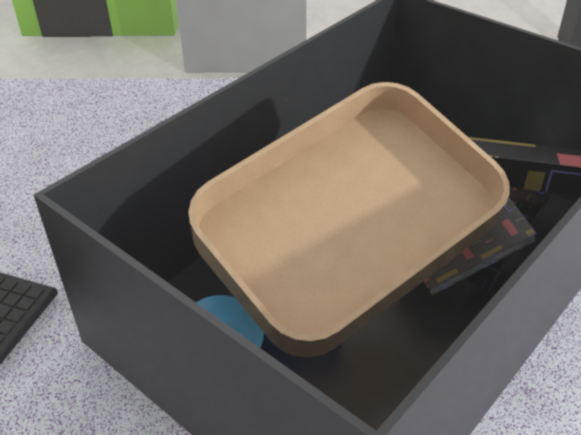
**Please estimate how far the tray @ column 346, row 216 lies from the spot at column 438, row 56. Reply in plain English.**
Straight-line distance, the tray @ column 346, row 216 to the spot at column 438, row 56: 14.5 inches.

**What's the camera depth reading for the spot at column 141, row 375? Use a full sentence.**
The z-distance from the camera to the spot at column 141, row 375 is 28.8 inches.

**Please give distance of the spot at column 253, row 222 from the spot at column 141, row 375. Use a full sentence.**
The segment joining the spot at column 253, row 222 and the spot at column 141, row 375 has a length of 7.8 inches.

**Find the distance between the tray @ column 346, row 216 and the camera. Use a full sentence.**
The tray @ column 346, row 216 lies at roughly 29.9 inches from the camera.

